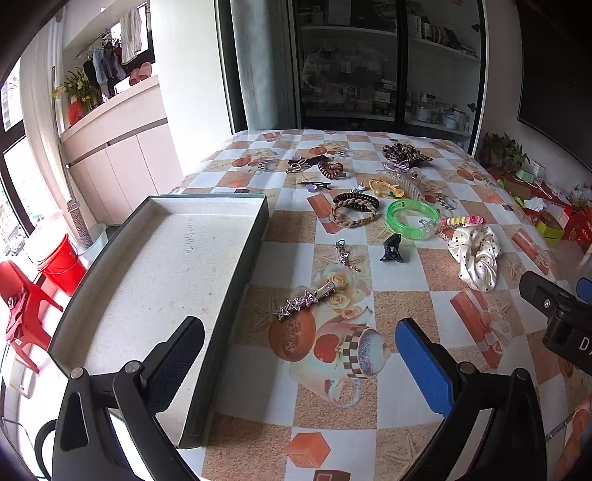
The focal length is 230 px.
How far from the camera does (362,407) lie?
0.144 m

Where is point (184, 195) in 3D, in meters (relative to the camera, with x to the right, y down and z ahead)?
(-0.173, -0.088, 0.308)

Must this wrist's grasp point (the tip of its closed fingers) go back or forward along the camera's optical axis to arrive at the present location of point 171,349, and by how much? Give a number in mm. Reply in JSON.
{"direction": "back", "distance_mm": 55}

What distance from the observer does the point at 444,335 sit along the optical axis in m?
0.176

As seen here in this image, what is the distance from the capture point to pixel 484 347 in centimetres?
15.6

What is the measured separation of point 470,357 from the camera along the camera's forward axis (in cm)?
15.4

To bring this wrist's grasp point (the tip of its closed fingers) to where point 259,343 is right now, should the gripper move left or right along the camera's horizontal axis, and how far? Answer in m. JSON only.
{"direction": "left", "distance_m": 0.034}

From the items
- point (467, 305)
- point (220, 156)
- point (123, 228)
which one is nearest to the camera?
point (467, 305)

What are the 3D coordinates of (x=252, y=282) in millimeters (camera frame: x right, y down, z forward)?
(-49, 31, 238)

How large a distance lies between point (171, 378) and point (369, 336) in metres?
0.165

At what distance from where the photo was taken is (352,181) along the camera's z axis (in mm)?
380

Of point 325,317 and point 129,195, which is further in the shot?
point 129,195

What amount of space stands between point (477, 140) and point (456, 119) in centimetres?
16.7

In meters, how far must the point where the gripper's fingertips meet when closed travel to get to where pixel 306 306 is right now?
0.084

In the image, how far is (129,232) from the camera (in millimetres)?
277

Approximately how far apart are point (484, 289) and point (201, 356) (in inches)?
11.89

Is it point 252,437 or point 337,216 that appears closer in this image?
point 252,437

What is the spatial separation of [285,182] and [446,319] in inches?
12.76

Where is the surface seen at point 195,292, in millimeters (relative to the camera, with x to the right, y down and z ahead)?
(-110, 42, 224)

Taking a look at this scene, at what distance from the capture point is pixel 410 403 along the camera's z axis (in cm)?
13.9

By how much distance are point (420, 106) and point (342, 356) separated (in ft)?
3.876

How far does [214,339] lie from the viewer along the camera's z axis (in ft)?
0.536

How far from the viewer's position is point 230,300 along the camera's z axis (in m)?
0.195

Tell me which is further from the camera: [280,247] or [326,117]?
[326,117]

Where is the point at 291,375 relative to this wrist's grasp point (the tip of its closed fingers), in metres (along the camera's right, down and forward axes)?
(-0.006, 0.065, 0.038)

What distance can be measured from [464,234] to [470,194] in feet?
0.721

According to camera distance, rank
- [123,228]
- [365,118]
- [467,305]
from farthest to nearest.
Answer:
1. [365,118]
2. [123,228]
3. [467,305]
